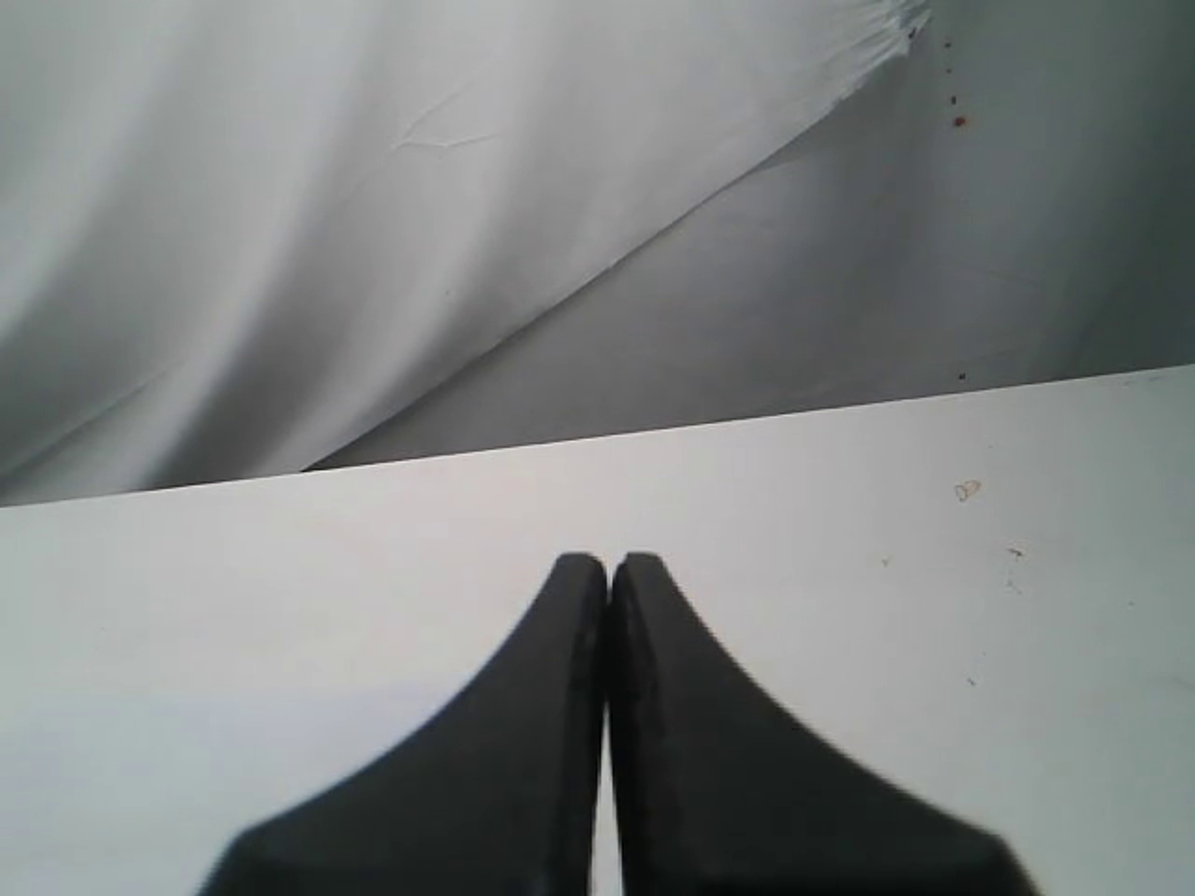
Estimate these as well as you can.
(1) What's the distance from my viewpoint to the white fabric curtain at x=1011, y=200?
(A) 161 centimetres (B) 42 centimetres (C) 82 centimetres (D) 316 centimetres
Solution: C
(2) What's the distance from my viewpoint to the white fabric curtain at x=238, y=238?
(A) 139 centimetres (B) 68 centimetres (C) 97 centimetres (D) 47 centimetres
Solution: C
